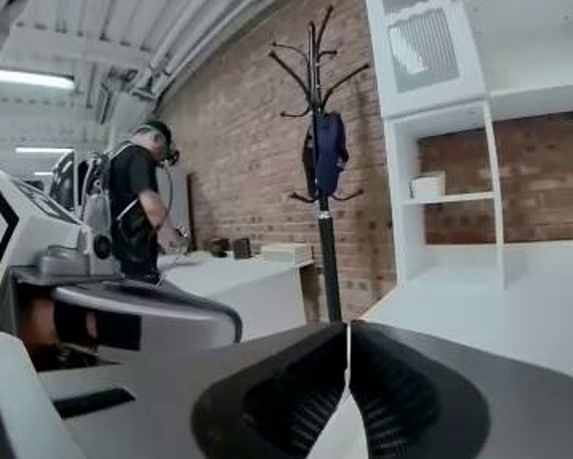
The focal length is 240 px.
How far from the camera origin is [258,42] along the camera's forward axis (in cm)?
149.5

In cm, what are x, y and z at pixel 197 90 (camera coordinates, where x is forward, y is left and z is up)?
(222.4, 95.9, 137.2)

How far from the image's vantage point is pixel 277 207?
1.50 meters

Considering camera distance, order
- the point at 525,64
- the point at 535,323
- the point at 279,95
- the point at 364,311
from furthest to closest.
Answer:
the point at 279,95, the point at 364,311, the point at 525,64, the point at 535,323

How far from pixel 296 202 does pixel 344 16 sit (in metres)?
1.09

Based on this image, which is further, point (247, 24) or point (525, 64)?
point (247, 24)

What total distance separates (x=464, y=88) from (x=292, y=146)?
1021 mm

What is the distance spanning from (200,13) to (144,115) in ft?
6.48

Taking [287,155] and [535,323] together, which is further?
[287,155]

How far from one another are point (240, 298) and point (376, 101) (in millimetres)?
1060

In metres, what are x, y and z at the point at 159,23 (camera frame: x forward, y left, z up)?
(1.895, 1.424, 2.006)

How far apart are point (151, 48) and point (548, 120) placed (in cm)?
357.4

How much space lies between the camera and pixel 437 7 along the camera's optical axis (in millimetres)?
428

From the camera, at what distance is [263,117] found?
59.69 inches

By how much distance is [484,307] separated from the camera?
0.43m

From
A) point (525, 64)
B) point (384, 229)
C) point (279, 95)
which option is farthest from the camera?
point (279, 95)

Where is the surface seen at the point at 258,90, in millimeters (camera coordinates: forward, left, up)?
(1533, 228, 954)

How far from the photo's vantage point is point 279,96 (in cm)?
139.0

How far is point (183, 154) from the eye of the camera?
2.53 meters

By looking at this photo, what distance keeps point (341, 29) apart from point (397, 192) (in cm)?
103.4

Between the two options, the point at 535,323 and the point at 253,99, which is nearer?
the point at 535,323

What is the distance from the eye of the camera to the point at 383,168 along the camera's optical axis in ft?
3.19

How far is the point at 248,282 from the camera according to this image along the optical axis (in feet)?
3.48
